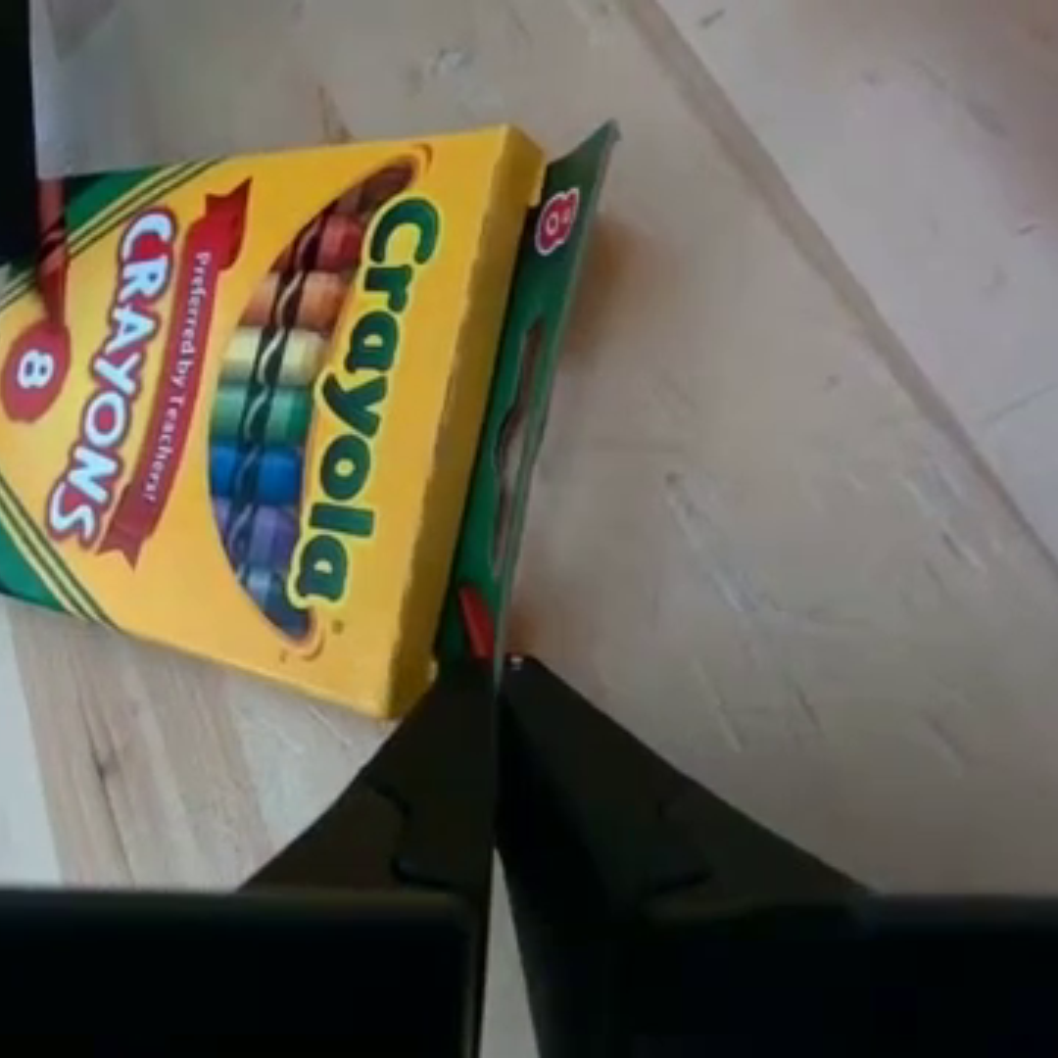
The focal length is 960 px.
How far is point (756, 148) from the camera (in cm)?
10.2
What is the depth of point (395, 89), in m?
0.130
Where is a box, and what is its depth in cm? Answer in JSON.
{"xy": [227, 421], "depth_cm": 12.9}
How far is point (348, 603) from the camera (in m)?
0.114
